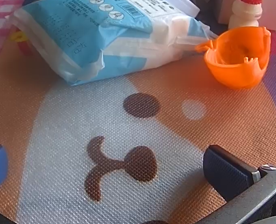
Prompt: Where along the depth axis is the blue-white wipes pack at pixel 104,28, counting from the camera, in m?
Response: 0.168 metres.

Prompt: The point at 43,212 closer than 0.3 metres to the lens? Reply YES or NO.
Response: YES.

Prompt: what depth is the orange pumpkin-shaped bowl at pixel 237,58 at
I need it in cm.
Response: 19.6 centimetres.

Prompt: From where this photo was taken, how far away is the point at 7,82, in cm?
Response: 18.1 centimetres.

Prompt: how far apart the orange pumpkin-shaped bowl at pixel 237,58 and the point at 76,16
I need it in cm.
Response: 10.8 centimetres.

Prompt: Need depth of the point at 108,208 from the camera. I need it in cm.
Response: 13.5 centimetres.

